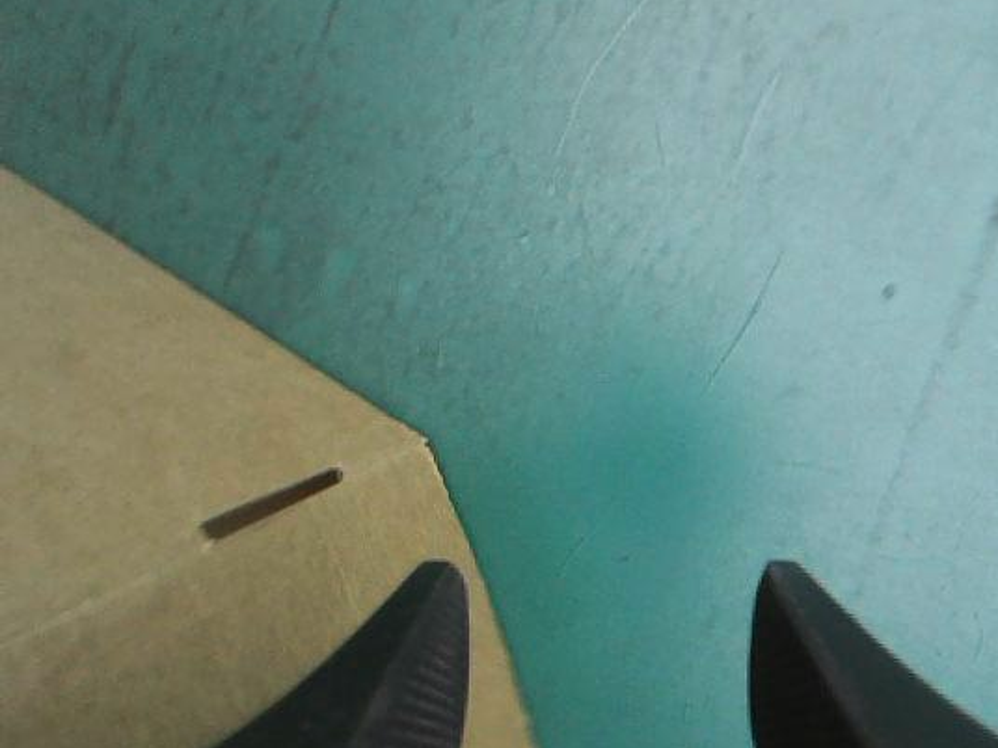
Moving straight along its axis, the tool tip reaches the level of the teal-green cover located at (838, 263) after 15.0 cm.
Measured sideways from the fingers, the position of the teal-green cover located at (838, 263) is 6.7 cm to the right.
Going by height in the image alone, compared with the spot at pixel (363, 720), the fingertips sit higher.
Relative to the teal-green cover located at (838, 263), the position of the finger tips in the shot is lower.
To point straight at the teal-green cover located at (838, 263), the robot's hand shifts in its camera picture up.
